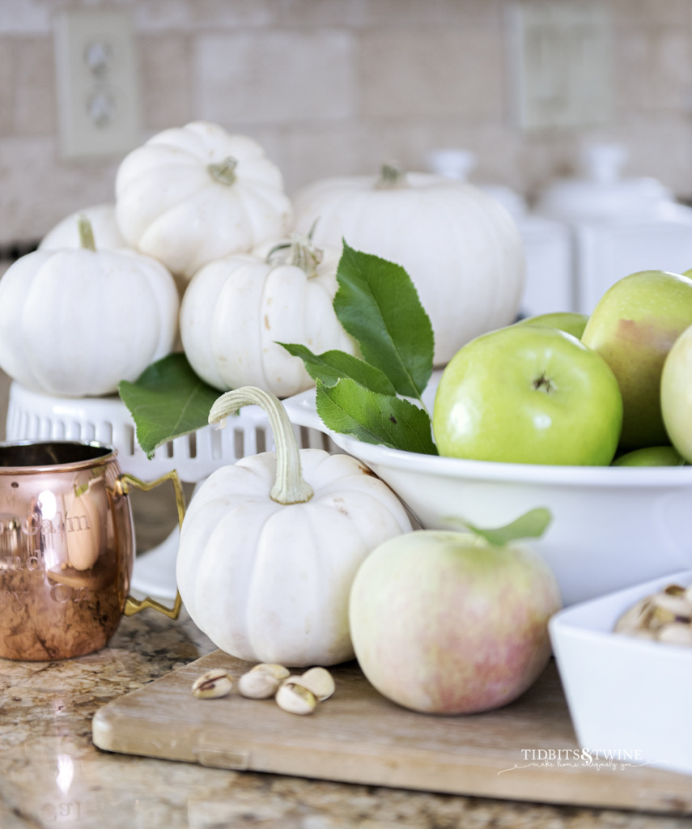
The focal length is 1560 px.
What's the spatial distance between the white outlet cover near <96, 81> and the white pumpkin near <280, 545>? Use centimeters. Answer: It's about 82.9 cm.
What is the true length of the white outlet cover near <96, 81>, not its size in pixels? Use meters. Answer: Best guess, 0.120 m.
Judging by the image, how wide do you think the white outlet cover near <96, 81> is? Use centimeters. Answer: Roughly 6.7 cm.
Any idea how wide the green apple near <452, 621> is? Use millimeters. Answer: Something like 64 mm.
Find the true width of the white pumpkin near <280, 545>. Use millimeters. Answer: My estimate is 91 mm.
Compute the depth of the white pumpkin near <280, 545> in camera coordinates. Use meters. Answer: Around 0.548 m.
